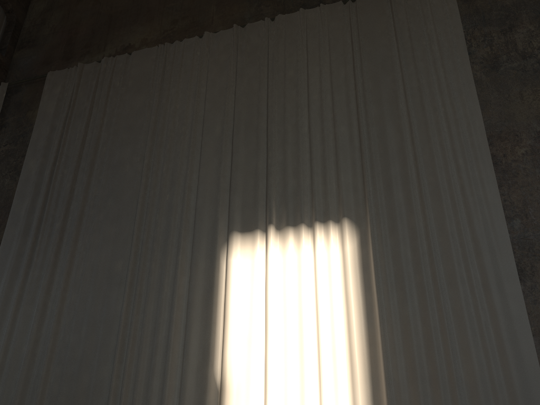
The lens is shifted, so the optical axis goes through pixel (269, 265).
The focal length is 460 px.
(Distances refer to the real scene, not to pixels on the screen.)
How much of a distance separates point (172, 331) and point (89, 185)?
128 inches

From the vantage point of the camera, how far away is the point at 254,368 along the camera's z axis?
18.8 ft

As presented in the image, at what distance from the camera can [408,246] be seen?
584 centimetres

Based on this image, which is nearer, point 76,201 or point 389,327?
point 389,327

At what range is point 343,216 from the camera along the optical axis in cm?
621

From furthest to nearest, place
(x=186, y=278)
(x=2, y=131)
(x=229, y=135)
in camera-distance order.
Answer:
(x=2, y=131), (x=229, y=135), (x=186, y=278)

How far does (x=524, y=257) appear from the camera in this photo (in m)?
5.55

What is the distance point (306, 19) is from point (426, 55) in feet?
7.54

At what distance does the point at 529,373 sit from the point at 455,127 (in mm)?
3336

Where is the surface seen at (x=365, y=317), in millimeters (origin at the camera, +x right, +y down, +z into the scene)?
(1159, 634, 5644)

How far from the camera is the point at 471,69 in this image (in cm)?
681

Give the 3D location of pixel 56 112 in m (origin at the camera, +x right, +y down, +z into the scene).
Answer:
(-4.07, -2.90, 8.82)

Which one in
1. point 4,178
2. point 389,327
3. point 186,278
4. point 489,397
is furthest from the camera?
point 4,178

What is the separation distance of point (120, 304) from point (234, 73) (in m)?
4.32

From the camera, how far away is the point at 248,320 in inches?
237

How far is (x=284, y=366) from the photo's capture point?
5678 mm

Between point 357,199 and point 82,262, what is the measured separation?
14.0 feet

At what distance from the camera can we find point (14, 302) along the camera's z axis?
714cm

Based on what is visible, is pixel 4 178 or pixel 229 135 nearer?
pixel 229 135

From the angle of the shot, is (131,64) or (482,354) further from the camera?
(131,64)

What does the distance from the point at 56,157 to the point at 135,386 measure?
15.2 feet

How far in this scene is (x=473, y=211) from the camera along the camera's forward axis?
5.77 m

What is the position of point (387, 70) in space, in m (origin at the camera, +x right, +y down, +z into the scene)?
(1.78, -2.95, 7.03)
